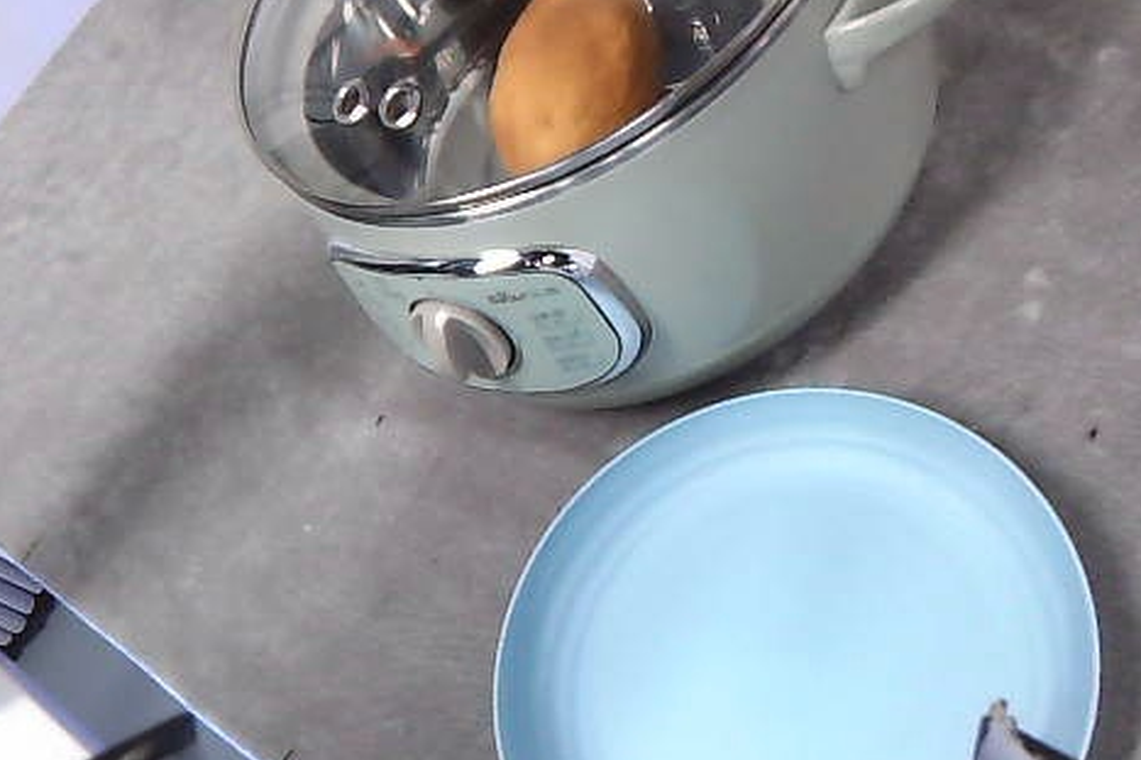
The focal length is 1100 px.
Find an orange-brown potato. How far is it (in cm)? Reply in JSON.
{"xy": [577, 62], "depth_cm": 40.4}
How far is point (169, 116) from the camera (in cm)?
69.6
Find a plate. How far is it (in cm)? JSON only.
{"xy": [797, 563], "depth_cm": 39.2}
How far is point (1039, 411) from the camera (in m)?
0.384
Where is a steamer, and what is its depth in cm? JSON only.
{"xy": [721, 267], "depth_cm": 36.9}
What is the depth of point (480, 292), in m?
0.365
